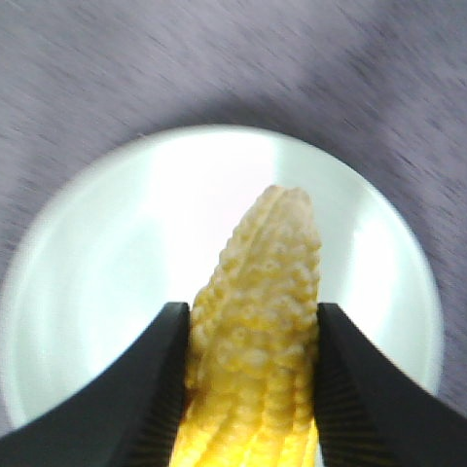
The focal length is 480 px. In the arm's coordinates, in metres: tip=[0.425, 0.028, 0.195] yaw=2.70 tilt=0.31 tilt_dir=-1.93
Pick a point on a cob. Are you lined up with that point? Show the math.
Cob: pixel (248, 417)
Spot straight below the gripper: (254, 338)
Offset right in the picture ≈ -0.001 m
Offset up in the picture ≈ -0.012 m
Picture right, in the arm's axes = (cos(yaw), sin(yaw)) = (cos(2.70), sin(2.70)) = (-0.904, 0.427)
Picture up, in the arm's axes = (-sin(yaw), cos(yaw)) = (-0.427, -0.904)
Move = offset right * picture right + offset up * picture up = -0.001 * (-0.904, 0.427) + (-0.012) * (-0.427, -0.904) = (0.006, 0.010) m
New position = tip + move = (0.425, 0.028) + (0.006, 0.010) = (0.431, 0.038) m
Distance to move = sqrt(0.006^2 + 0.010^2) = 0.012 m
Lined up (within 0.02 m)? 0.012 < 0.02, so yes
